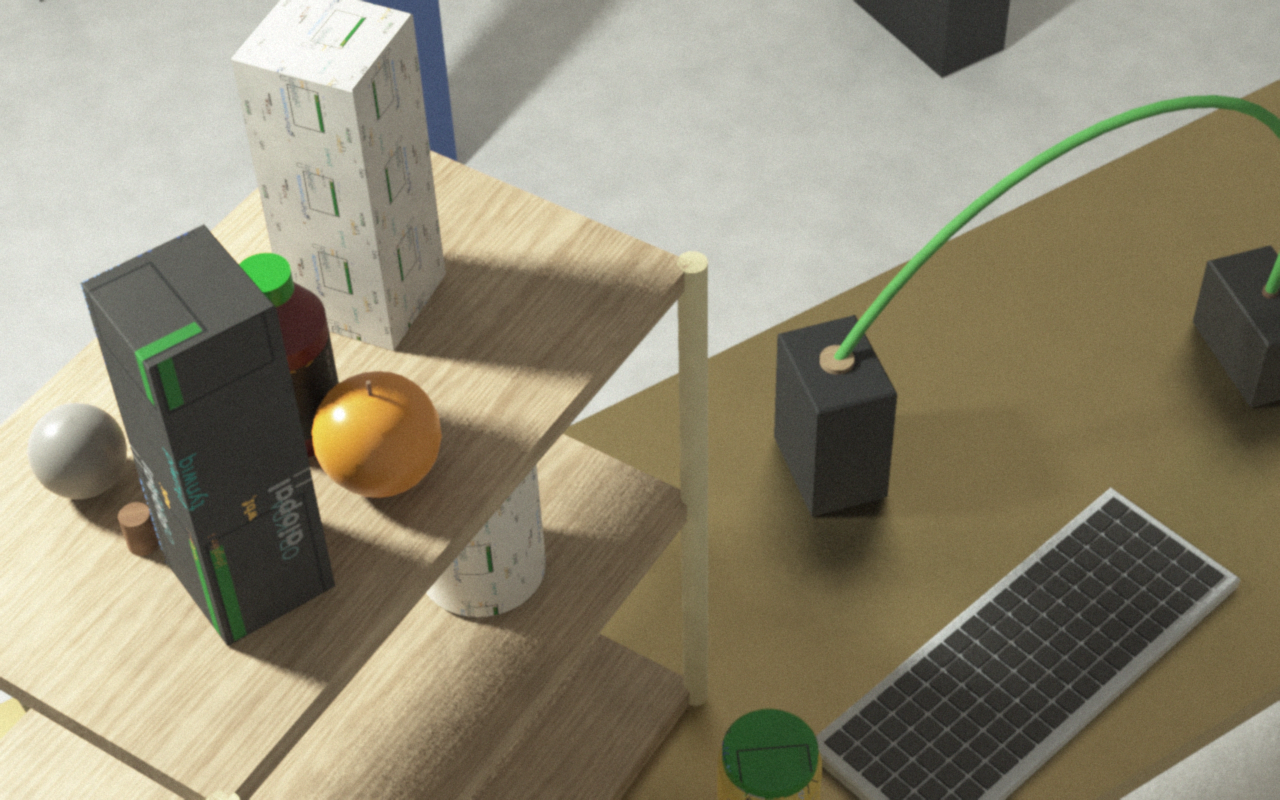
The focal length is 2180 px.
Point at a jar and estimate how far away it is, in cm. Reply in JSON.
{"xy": [769, 758], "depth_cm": 151.8}
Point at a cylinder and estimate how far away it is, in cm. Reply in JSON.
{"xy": [138, 529], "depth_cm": 116.8}
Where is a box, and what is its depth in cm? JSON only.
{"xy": [213, 429], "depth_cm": 103.2}
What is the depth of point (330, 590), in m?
1.17
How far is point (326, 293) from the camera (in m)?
1.27
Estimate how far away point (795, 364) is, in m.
1.73
